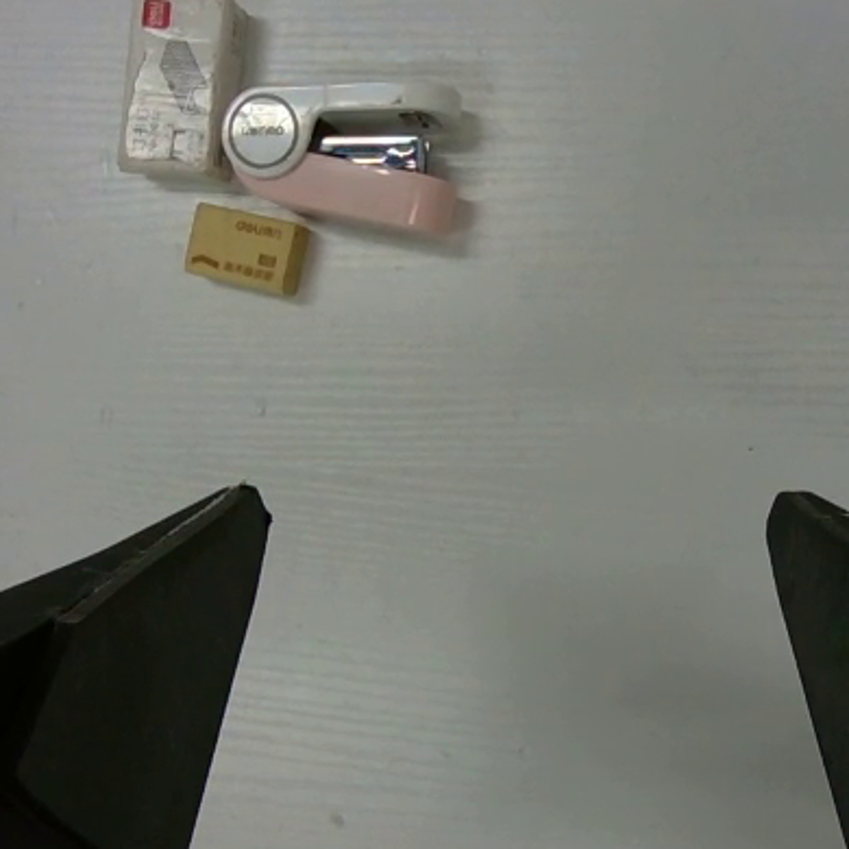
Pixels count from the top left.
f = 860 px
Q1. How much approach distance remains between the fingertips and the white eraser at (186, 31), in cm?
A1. Estimated 16.3 cm.

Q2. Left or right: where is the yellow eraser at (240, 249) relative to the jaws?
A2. Left, no doubt.

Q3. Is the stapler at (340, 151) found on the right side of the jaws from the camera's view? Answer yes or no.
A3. No

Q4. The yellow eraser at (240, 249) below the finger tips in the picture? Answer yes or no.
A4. No.

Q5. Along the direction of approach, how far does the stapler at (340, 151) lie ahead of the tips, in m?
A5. That'd be 0.126 m.

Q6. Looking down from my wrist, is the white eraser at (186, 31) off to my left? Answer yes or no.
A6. Yes

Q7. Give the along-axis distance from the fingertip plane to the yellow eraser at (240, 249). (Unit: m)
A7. About 0.116 m.

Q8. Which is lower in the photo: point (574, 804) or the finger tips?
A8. In the photo, point (574, 804) appears lower than the finger tips.

